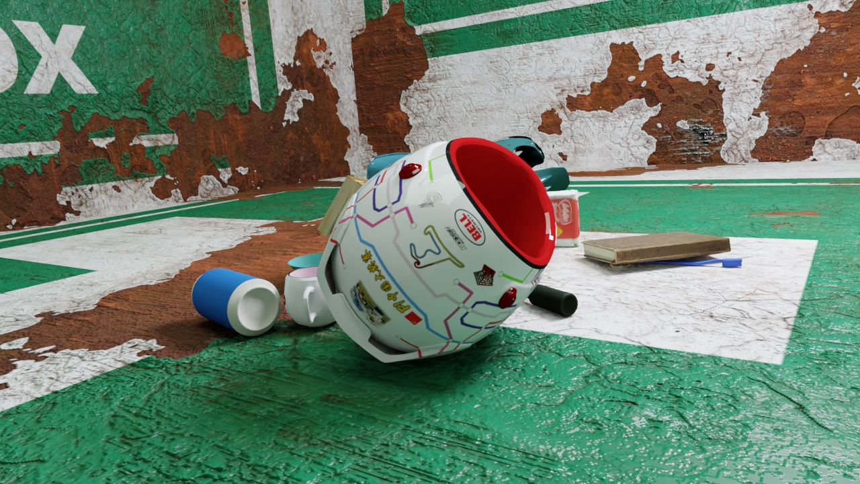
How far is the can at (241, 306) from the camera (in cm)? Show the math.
Edge pixels: (196, 280), (277, 318)
Real span across the line of sight ≈ 12.9 cm
Span in pixels = sqrt((277 - 196)^2 + (318 - 280)^2) = 89 px
Focal length ≈ 620 px
Distance = focal length * real span / span in pixels = 620 * 12.9 / 89 = 89.9 cm
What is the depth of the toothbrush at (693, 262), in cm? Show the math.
Edge pixels: (651, 262), (742, 262)
Real span across the line of sight ≈ 15.4 cm
Span in pixels = 742 - 651 = 91 px
Distance = focal length * real span / span in pixels = 620 * 15.4 / 91 = 104.9 cm
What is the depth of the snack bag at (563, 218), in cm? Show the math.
Edge pixels: (563, 190), (568, 247)
Real span across the line of sight ≈ 11.6 cm
Span in pixels = sqrt((568 - 563)^2 + (247 - 190)^2) = 57 px
Distance = focal length * real span / span in pixels = 620 * 11.6 / 57 = 126.2 cm
